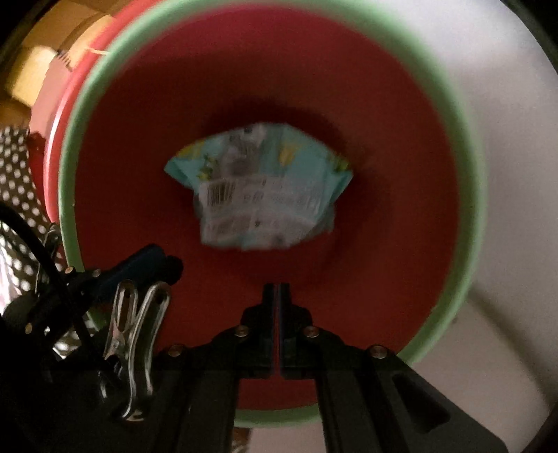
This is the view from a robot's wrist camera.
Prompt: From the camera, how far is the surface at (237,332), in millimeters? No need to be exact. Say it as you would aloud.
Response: Eighty-two millimetres

